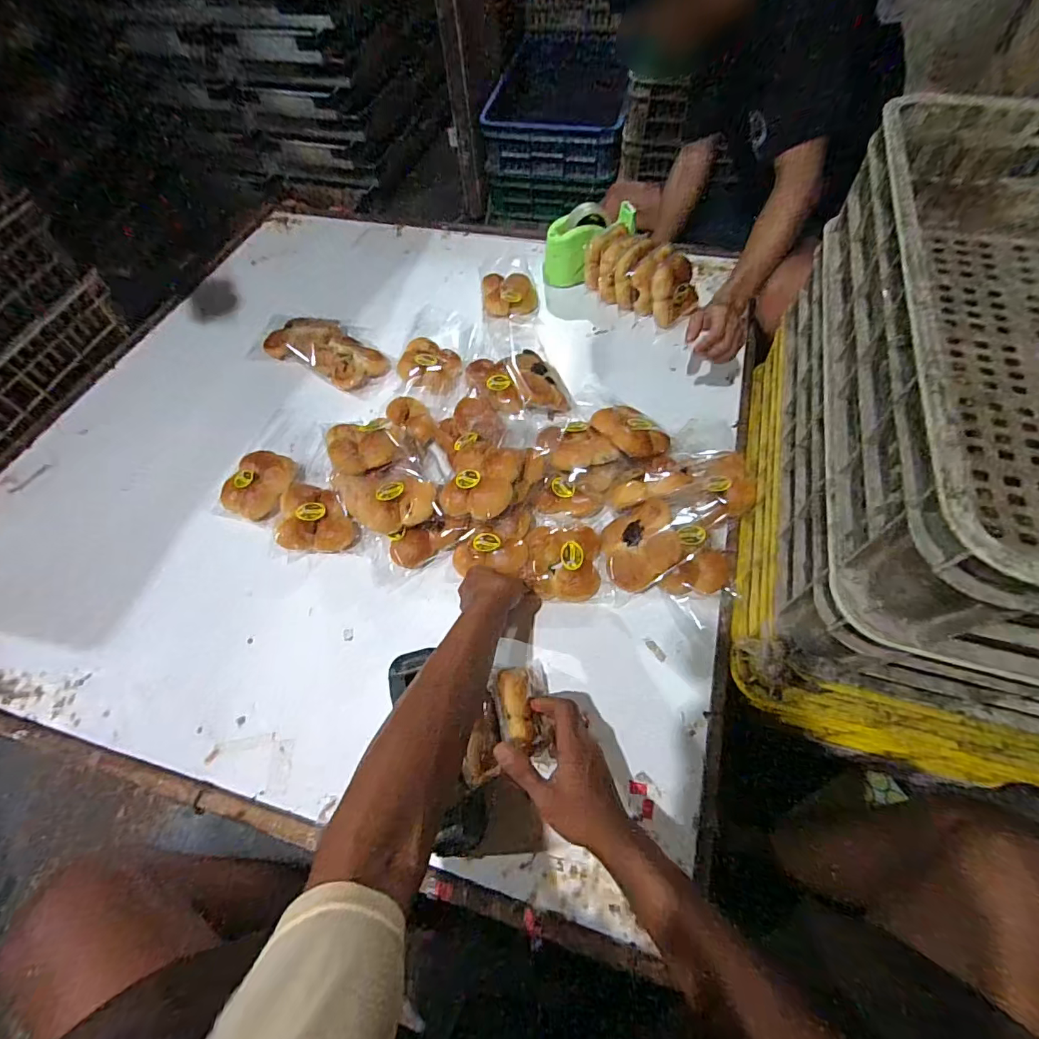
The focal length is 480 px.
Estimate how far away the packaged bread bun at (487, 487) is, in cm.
69.6
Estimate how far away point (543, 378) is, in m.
0.784
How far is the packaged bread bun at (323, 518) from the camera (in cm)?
71.7
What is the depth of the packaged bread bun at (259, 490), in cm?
75.4
